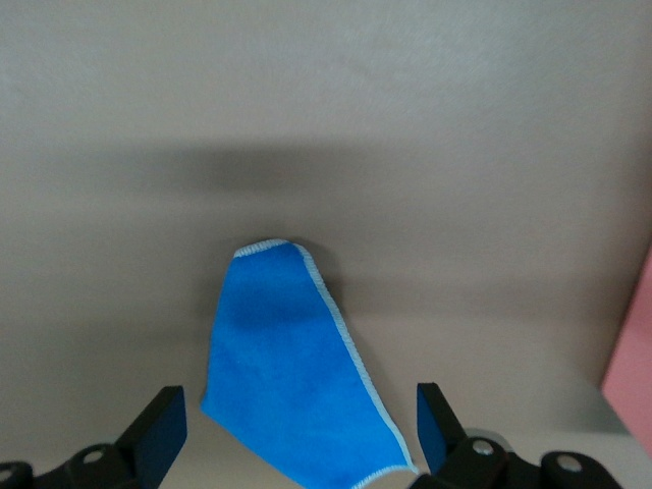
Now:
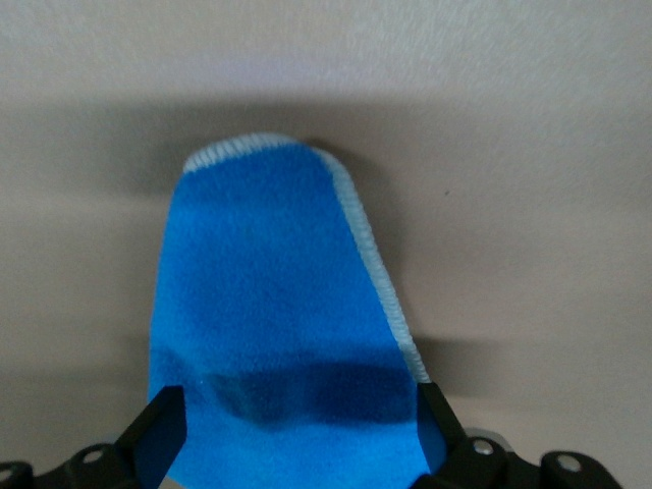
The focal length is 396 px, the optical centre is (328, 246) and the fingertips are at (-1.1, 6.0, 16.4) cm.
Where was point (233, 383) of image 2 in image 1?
[257, 362]
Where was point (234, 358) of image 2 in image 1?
[257, 346]
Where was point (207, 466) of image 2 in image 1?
[238, 412]
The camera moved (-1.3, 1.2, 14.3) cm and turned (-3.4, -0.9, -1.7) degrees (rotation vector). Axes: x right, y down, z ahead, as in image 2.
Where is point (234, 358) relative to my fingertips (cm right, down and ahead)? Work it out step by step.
Same point in image 1: (257, 346)
Lens distortion: small
With the camera's turn undone = (257, 346) rotated by (3.4, 0.9, 1.7) degrees = (262, 319)
Parallax in y = 319 - 358 = -39 px
Pixels from centre = 319 - 246 = 73 px
Depth = (focal length * move down - pixels from centre * move ahead) / parallax = (396 * 1.2 - 73 * 14.3) / (-39) = (475.2 - 1043.9) / (-39) = -568.7 / (-39) = 14.6 cm
Right of the camera = (x - centre x) * depth / focal length = (234 - 328) * 14.6 / 396 = -3.5 cm
Down from the camera = (y - centre y) * depth / focal length = (358 - 246) * 14.6 / 396 = 4.1 cm
Offset = (right, down, depth) - fingertips = (-3.5, 4.1, 14.6) - (-1.1, 6.0, 16.4) = (-2.4, -1.9, -1.8) cm
Is that point where the fingertips would close? no
